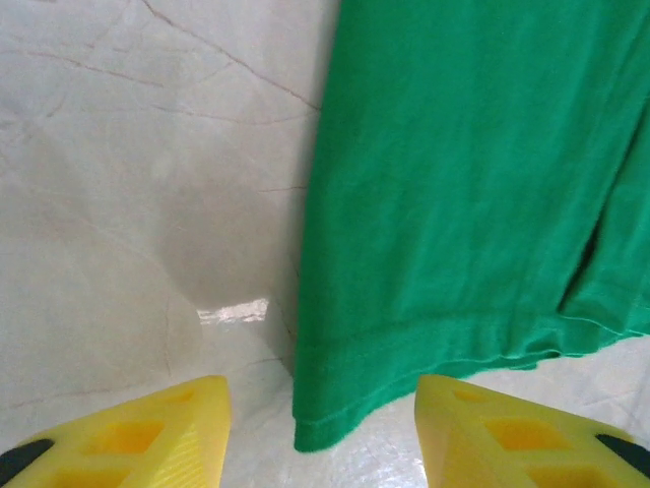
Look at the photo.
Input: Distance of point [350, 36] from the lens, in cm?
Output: 9.1
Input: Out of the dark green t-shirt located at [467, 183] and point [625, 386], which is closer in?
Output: dark green t-shirt located at [467, 183]
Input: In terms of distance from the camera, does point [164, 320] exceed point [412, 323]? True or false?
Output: false
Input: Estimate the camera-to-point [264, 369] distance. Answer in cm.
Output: 11.3
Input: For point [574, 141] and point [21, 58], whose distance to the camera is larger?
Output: point [574, 141]
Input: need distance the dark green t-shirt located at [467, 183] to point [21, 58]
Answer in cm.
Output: 11.2
